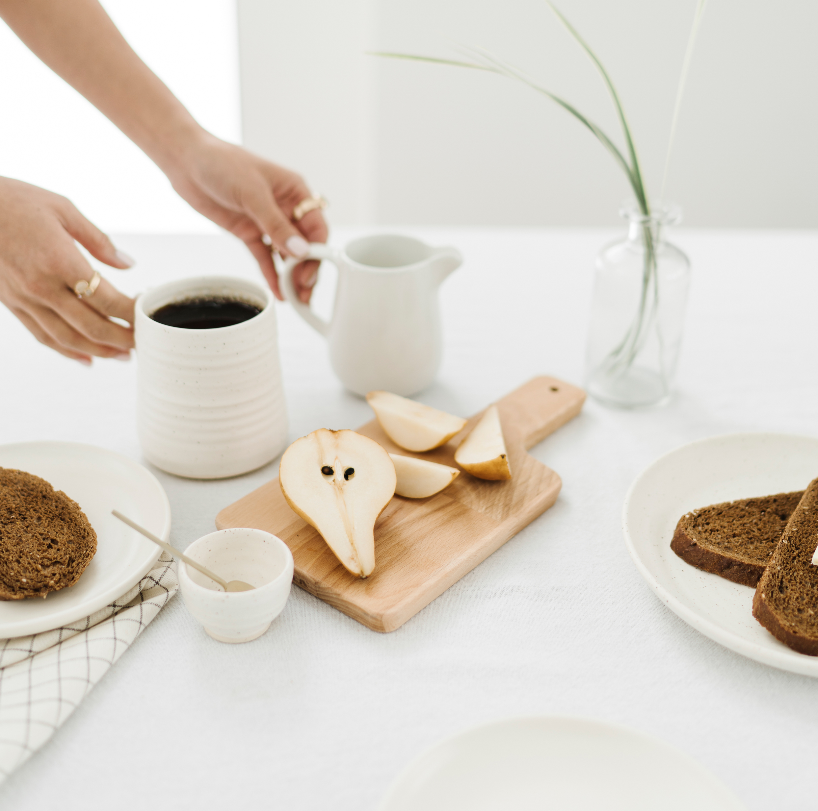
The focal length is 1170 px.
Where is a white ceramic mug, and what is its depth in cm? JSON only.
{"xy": [209, 384], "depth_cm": 67.1}
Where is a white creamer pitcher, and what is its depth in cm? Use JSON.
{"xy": [382, 312], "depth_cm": 75.3}
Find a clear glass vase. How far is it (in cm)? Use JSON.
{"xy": [638, 313], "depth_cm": 78.7}
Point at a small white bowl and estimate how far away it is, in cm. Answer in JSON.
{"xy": [237, 565], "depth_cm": 61.8}
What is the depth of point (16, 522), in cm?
61.8
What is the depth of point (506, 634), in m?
0.612
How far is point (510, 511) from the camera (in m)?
0.677
